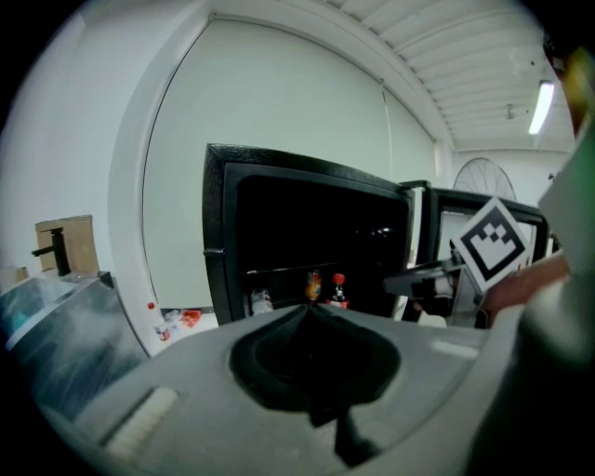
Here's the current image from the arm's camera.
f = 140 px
closer one (the white wall at column 278, row 129, the spot at column 228, row 245): The spot at column 228, row 245.
the spot at column 300, row 105 observed depth: 0.653 m.
the spot at column 336, row 171 observed depth: 0.172 m.
camera range to the spot at column 378, row 146: 0.954 m.
